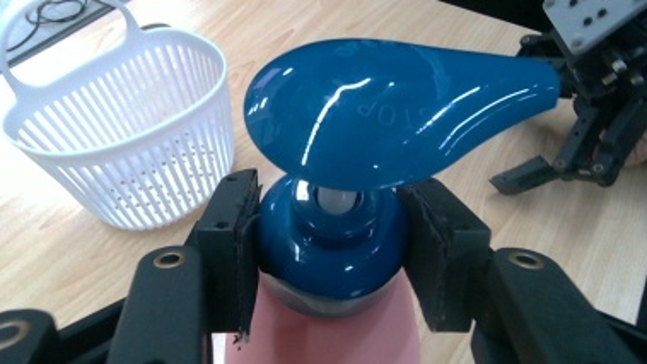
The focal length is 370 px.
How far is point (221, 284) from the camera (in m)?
0.08
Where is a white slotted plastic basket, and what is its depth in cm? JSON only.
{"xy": [123, 129], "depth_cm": 29.2}
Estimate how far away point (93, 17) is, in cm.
162.8
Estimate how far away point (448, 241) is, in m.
0.07
